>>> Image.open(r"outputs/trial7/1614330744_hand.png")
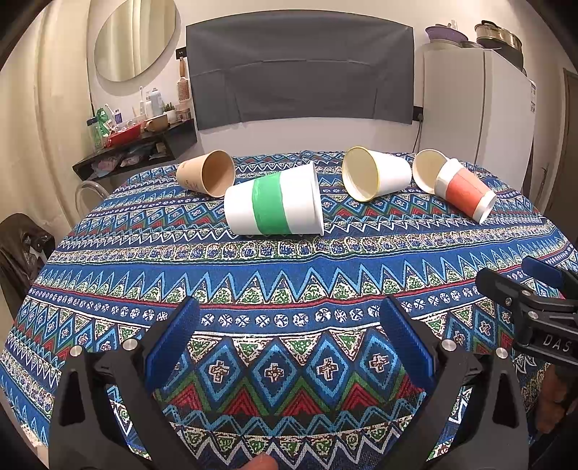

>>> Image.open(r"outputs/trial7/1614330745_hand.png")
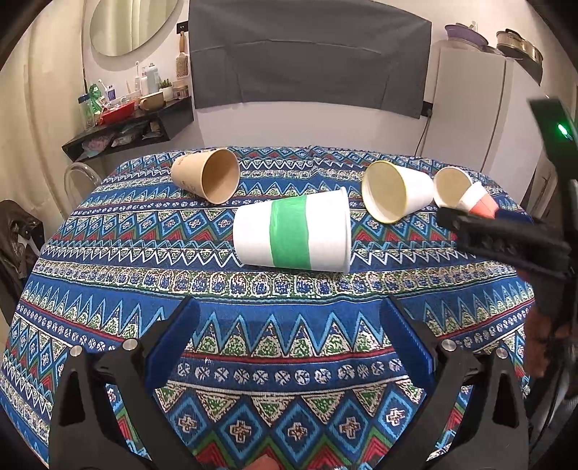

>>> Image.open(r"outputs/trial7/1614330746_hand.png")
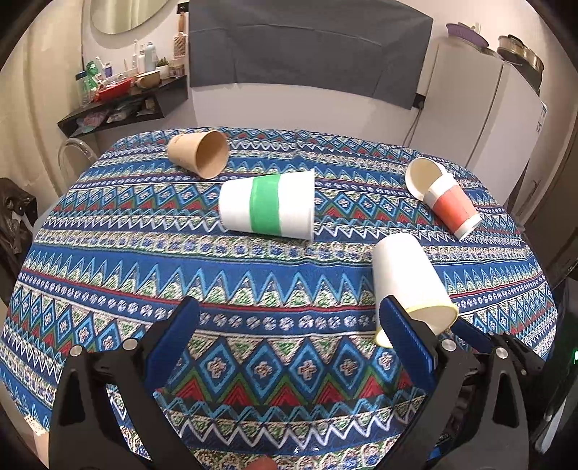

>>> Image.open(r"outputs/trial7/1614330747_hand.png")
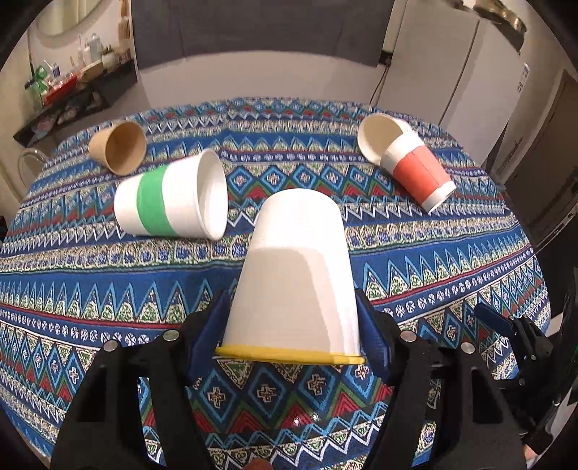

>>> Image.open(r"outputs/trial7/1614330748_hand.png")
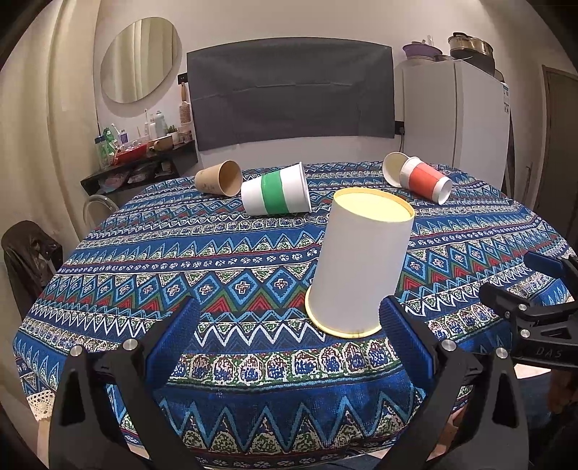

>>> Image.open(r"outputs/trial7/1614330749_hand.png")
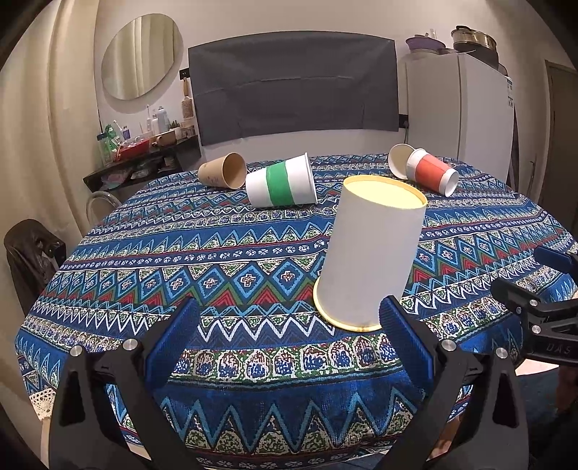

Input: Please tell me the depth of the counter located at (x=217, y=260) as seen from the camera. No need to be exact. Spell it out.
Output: Twenty-three centimetres.
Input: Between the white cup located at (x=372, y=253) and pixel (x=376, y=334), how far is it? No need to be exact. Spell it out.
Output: Seven centimetres.
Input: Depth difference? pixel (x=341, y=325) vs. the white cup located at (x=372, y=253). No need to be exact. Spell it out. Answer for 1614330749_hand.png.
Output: Three centimetres.
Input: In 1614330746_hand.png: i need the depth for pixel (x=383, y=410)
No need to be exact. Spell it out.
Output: Thirteen centimetres.
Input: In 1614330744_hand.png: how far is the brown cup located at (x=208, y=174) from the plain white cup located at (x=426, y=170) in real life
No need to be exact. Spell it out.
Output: Thirty-seven centimetres.
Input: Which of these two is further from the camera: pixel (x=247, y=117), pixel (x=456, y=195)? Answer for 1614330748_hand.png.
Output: Pixel (x=247, y=117).
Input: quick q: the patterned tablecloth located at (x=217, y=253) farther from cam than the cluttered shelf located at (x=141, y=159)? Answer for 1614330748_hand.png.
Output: No.
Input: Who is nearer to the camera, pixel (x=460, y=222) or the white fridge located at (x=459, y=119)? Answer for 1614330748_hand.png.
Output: Pixel (x=460, y=222).
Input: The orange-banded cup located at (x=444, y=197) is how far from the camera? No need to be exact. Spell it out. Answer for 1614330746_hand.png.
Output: Twenty-seven centimetres.
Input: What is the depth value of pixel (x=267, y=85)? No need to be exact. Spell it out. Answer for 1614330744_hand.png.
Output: Eighty-eight centimetres.
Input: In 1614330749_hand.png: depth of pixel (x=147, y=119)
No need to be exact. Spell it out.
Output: Ninety-six centimetres.
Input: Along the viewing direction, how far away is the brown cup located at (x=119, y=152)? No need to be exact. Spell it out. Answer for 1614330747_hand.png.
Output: Twenty-three centimetres.
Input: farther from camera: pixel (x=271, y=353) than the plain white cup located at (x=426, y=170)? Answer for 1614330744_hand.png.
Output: No.
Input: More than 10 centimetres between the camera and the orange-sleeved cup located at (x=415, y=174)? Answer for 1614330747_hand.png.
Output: Yes.
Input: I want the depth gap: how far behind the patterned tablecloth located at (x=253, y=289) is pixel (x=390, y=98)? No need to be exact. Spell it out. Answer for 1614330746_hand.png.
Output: Seventy-two centimetres.
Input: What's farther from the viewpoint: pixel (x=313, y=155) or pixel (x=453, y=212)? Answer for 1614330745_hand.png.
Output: Pixel (x=313, y=155).
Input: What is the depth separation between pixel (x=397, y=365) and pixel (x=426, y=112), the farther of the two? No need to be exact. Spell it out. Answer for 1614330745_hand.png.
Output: Seventy-seven centimetres.
